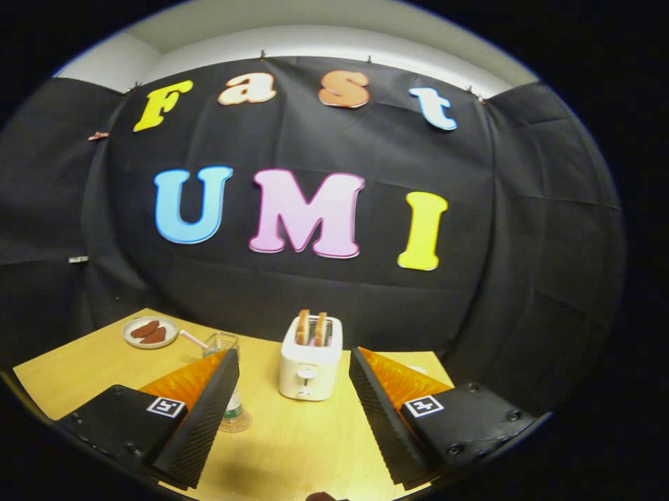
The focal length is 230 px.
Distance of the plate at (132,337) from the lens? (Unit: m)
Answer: ~0.446 m.
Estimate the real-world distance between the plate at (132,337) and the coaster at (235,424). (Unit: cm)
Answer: ~48.7 cm.
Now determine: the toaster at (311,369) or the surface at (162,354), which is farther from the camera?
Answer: The surface at (162,354).
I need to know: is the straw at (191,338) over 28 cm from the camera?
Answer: Yep.
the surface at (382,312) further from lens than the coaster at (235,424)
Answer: Yep.
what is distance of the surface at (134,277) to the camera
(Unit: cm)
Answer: ~70.6 cm.
